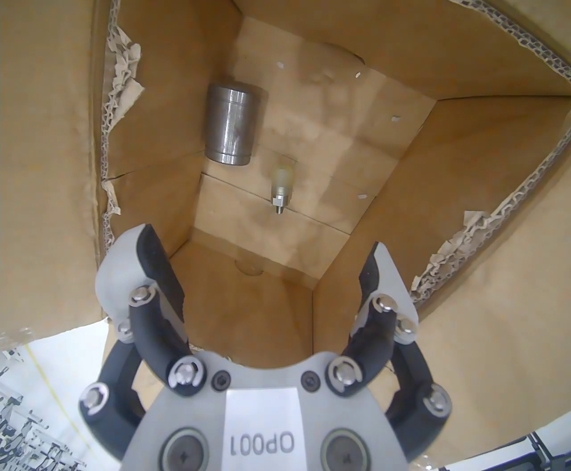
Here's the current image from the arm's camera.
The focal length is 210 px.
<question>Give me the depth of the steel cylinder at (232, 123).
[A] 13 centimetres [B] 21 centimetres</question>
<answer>B</answer>
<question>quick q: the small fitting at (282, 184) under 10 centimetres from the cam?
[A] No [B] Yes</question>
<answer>A</answer>
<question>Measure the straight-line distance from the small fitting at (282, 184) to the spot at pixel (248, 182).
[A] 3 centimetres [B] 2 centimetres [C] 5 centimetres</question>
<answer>C</answer>
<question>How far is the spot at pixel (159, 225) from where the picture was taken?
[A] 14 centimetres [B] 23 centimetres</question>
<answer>B</answer>
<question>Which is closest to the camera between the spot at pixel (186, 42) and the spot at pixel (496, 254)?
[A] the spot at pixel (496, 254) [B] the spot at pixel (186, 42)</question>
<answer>A</answer>
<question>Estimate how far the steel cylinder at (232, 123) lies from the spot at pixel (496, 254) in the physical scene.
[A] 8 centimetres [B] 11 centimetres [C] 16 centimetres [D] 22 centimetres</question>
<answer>D</answer>
